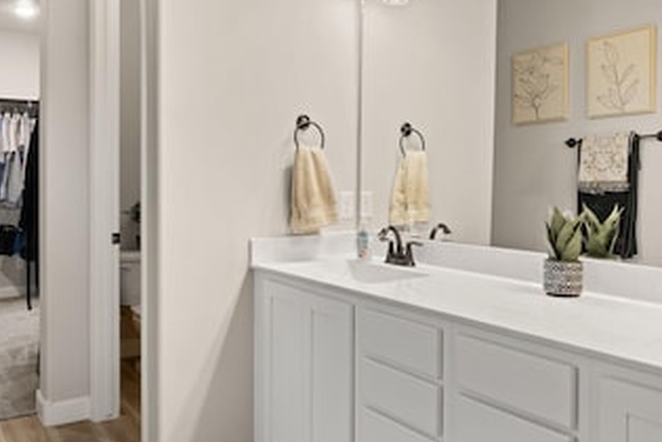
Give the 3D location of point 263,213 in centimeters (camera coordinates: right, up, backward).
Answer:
(-27, 3, -271)

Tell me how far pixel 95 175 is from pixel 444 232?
5.67 ft

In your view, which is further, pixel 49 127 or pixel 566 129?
pixel 49 127

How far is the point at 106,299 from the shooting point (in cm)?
333

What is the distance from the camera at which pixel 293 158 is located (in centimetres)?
276

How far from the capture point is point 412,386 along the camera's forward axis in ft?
6.27

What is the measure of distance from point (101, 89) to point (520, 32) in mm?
1991

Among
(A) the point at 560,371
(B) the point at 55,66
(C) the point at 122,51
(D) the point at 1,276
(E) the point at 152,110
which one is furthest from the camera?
(D) the point at 1,276

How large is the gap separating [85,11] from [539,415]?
2784 millimetres

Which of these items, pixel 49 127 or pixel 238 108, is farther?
pixel 49 127

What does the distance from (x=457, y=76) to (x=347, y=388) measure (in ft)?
4.00

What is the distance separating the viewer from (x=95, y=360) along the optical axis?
3.34m

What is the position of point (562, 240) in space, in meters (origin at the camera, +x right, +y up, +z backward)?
(0.67, -0.05, -2.04)

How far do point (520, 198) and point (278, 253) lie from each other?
96 cm

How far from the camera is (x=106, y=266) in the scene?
3.31 metres

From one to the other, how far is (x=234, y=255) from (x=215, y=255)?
0.08 m

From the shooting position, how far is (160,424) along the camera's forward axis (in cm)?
252

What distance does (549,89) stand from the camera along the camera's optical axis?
2.19 meters

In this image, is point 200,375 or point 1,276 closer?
point 200,375

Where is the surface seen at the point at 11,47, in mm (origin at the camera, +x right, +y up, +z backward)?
(-3087, 1675, -6329)

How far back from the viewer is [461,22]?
2.52 meters

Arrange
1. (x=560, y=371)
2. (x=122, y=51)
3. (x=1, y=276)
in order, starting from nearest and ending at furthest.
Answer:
(x=560, y=371) → (x=122, y=51) → (x=1, y=276)

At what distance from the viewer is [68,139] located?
3267 mm
